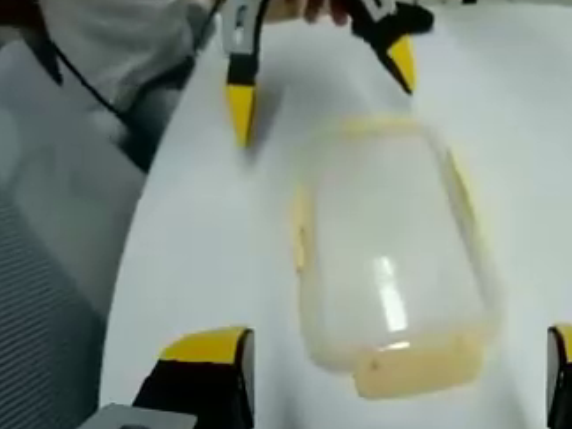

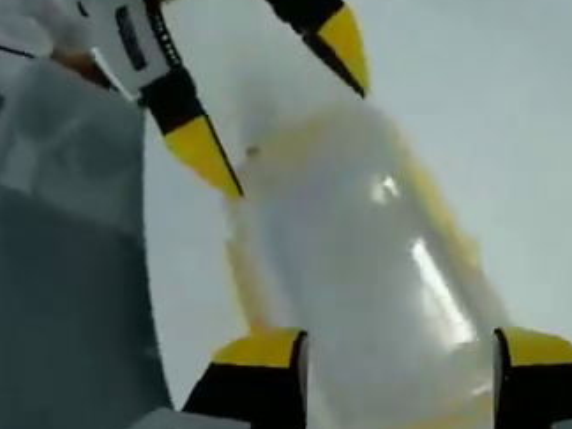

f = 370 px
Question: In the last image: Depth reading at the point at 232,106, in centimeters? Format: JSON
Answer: {"estimate_cm": 36.4}

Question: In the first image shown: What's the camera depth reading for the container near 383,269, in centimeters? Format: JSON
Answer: {"estimate_cm": 21.1}

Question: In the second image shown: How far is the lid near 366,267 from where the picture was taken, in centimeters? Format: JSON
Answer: {"estimate_cm": 24.3}

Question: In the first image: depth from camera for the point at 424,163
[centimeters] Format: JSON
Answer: {"estimate_cm": 25.3}

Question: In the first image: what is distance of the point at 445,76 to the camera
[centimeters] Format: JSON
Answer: {"estimate_cm": 31.6}

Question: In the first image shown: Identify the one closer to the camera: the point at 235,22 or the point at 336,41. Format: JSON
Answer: {"estimate": "point at 235,22"}

